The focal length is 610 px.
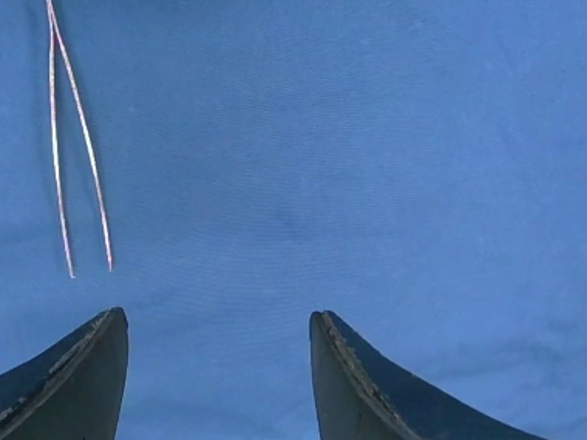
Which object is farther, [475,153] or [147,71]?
[475,153]

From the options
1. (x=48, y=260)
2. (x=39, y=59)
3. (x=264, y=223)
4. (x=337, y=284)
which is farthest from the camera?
(x=337, y=284)

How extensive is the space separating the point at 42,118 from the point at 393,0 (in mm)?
146

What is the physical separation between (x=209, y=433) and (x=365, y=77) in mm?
215

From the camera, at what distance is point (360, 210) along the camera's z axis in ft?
0.976

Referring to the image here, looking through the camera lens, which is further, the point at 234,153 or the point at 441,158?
the point at 441,158

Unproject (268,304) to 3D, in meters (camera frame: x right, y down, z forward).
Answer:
(-0.013, 0.043, 0.308)

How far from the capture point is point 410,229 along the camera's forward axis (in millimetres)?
312

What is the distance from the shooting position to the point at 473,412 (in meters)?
0.087

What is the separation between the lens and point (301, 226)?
0.291 metres

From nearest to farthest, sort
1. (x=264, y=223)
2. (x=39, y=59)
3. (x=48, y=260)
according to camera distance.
1. (x=39, y=59)
2. (x=48, y=260)
3. (x=264, y=223)

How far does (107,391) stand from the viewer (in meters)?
0.122

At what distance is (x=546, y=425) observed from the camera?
1.462 feet

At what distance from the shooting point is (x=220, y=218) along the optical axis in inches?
10.80

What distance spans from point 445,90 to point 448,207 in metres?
0.062

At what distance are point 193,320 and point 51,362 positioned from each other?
19.7cm

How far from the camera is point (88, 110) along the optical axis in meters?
0.232

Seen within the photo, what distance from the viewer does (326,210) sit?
291 mm

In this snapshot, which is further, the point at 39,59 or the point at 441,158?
the point at 441,158

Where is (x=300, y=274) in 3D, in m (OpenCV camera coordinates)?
(0.003, 0.027, 0.305)

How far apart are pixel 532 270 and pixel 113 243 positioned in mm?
235

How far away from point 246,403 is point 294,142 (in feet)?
0.518

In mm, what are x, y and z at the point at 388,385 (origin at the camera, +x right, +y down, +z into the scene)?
(15, 26, 96)
